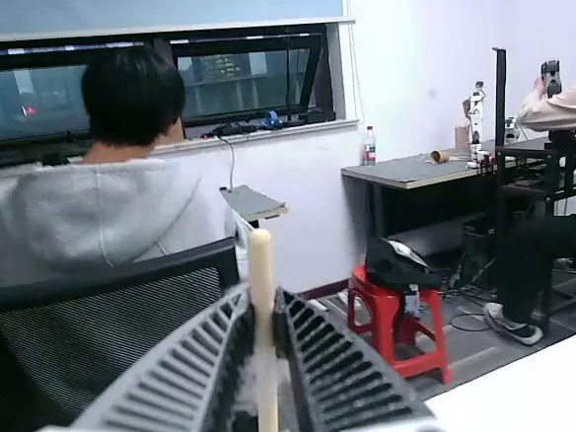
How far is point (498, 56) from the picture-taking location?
6.151 ft

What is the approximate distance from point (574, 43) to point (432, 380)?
2097 mm

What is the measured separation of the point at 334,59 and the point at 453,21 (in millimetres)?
736

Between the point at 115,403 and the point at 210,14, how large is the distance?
2273mm

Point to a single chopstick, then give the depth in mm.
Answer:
(261, 273), 126 mm

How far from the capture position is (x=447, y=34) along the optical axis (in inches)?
99.24

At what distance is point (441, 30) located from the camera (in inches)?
98.55

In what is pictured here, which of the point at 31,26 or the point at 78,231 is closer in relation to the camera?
the point at 78,231

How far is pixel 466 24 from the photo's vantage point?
2.549 metres

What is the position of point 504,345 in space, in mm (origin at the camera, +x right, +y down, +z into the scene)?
(934, 560, 1942)

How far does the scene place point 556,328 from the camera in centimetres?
198.2

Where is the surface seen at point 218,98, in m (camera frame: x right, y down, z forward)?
(-0.368, -0.623, 2.349)

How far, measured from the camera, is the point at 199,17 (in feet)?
6.862

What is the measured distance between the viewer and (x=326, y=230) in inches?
97.37

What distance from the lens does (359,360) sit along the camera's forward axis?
0.098 m

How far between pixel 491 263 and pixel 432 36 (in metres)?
1.288

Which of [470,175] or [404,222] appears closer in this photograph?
[470,175]
